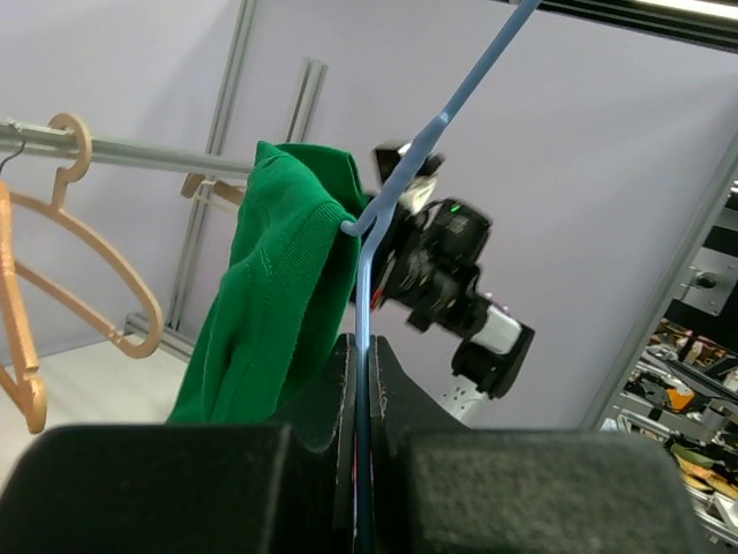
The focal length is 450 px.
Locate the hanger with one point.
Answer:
(364,289)

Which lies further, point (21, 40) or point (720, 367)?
point (720, 367)

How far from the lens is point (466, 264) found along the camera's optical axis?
17.97 inches

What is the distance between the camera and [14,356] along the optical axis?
405mm

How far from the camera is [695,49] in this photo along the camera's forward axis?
73.3cm

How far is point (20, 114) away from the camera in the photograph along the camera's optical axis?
2.457ft

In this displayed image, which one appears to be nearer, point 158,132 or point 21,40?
point 21,40

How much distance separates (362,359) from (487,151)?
0.831m

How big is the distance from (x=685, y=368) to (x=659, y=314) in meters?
0.205

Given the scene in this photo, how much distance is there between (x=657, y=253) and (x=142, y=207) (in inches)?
42.14

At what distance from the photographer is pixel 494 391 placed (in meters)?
0.693

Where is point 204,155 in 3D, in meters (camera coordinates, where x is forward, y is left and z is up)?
(0.728, 0.270, 0.205)

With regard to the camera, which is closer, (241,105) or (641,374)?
(641,374)

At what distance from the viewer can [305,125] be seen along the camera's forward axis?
2.987 ft

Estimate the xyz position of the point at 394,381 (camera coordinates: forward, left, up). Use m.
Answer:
(0.097, -0.005, -0.022)

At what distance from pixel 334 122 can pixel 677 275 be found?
0.723 m

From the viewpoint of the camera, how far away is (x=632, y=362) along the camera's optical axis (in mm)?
822

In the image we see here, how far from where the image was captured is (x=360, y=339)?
5.02 inches
